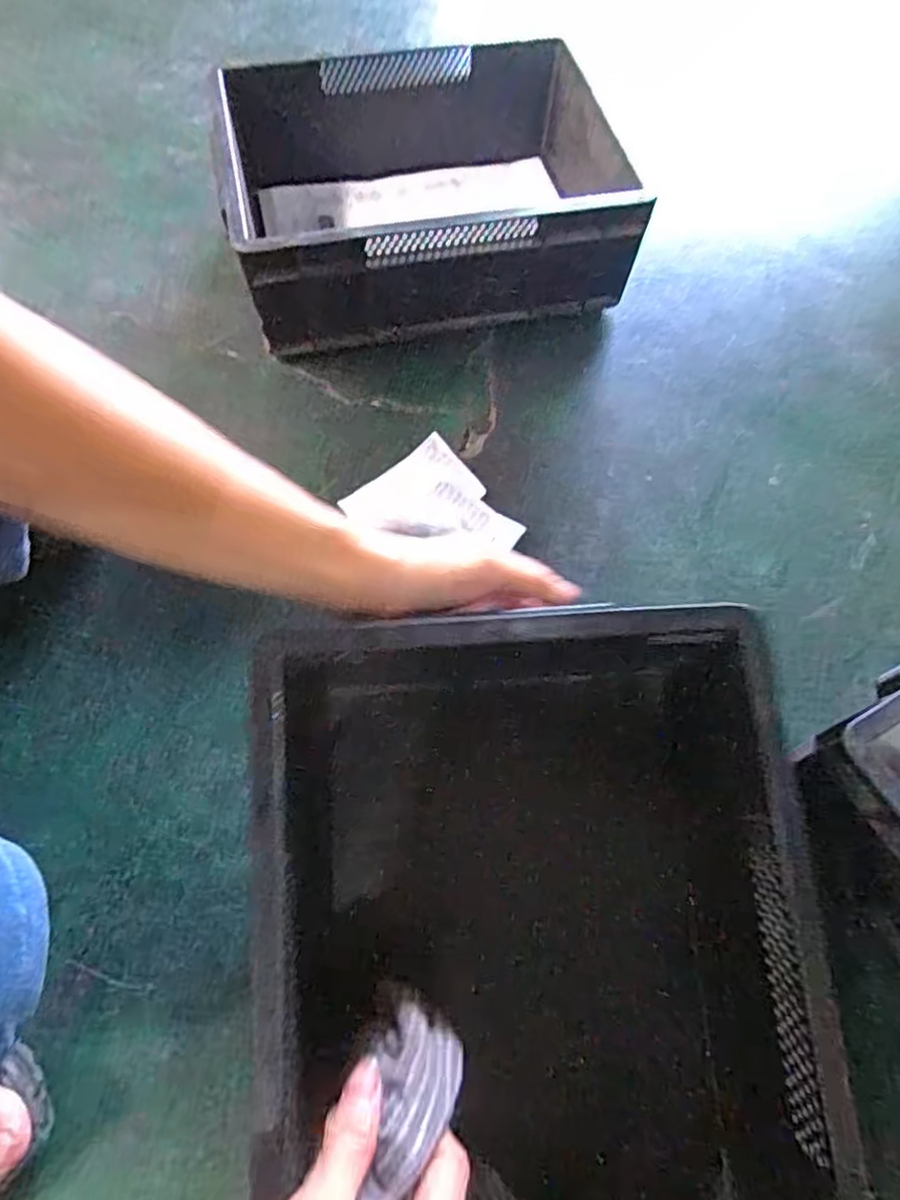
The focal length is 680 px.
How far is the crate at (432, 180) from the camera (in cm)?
62.6
